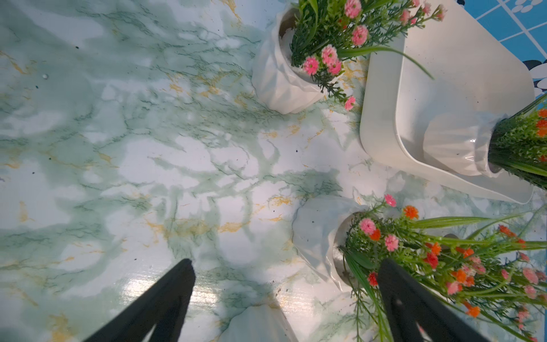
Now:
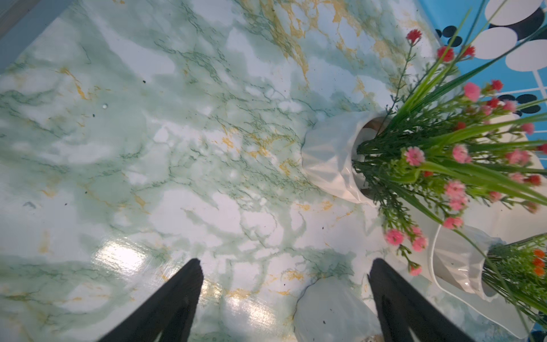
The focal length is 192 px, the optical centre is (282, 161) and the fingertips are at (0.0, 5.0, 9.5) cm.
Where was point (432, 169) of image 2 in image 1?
out of view
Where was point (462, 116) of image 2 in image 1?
out of view
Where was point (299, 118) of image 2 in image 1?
[241, 52]
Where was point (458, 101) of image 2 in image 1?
out of view
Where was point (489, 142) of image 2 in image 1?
out of view
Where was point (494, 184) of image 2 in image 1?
out of view
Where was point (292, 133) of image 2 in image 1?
[237, 68]
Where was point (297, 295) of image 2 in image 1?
[290, 219]
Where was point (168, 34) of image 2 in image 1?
[88, 1]
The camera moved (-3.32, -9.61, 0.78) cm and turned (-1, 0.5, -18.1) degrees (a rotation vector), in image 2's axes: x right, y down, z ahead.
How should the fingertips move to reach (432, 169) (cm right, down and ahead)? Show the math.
In image 1: out of view, so can't triangulate
Depth ≈ 10.5 cm
Right of the camera = (x − centre x) × depth / focal length = (432 − 282) × 10.5 / 192 = 8.2 cm
Down from the camera = (y − centre y) × depth / focal length = (169 − 161) × 10.5 / 192 = 0.4 cm
Offset = (right, down, depth) − fingertips = (8.2, 0.4, 10.5) − (0.0, 5.0, 9.5) = (8.2, -4.6, 1.0) cm
Between the fingers? no
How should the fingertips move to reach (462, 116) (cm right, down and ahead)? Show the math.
In image 1: out of view, so can't triangulate
Depth ≈ 13.4 cm
Right of the camera ≈ 12.6 cm
Down from the camera ≈ -2.9 cm
Offset = (right, down, depth) − fingertips = (12.6, -2.9, 13.4) − (0.0, 5.0, 9.5) = (12.6, -7.9, 3.9) cm
Between the fingers? no
